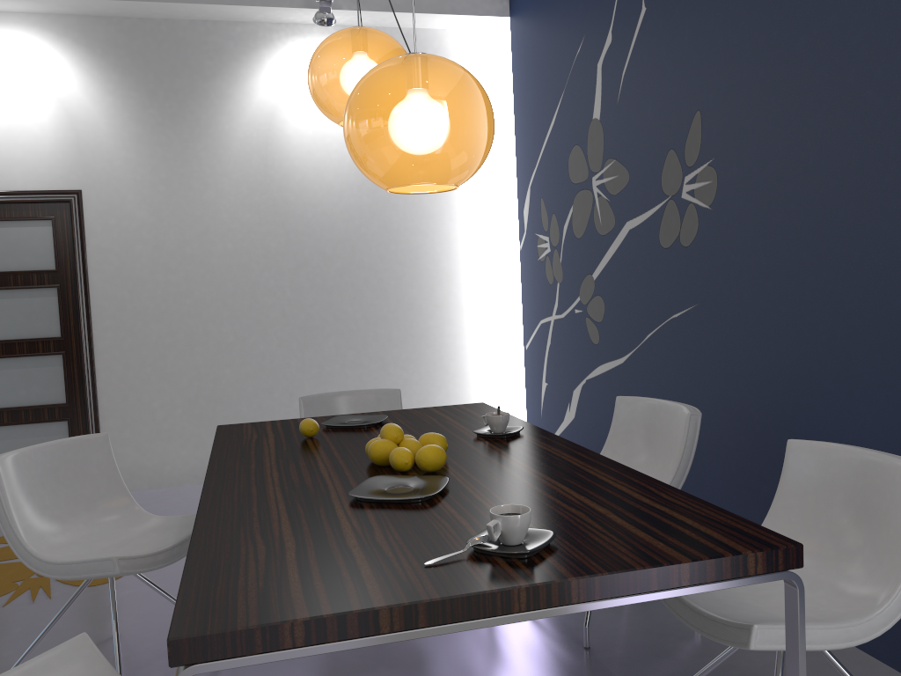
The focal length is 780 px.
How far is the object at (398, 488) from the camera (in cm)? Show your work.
Edges: (353, 488), (443, 488)
Physical size ≈ 22.8 cm
Apparent size = 443 − 353 = 90 px
Distance from the camera = focal length × physical size ÷ apparent size = 780 × 22.8 ÷ 90 = 197.6 cm
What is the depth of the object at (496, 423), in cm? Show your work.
Edges: (482, 415), (510, 415)
Physical size ≈ 9.4 cm
Apparent size = 510 − 482 = 28 px
Distance from the camera = focal length × physical size ÷ apparent size = 780 × 9.4 ÷ 28 = 261.9 cm
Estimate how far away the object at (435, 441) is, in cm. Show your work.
Edges: (418, 439), (447, 446)
Physical size ≈ 9.2 cm
Apparent size = √((447 − 418)² + (446 − 439)²) = 30 px
Distance from the camera = focal length × physical size ÷ apparent size = 780 × 9.2 ÷ 30 = 239.2 cm
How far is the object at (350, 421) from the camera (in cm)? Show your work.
Edges: (325, 421), (386, 418)
Physical size ≈ 23.9 cm
Apparent size = √((386 − 325)² + (421 − 418)²) = 61 px
Distance from the camera = focal length × physical size ÷ apparent size = 780 × 23.9 ÷ 61 = 305.6 cm
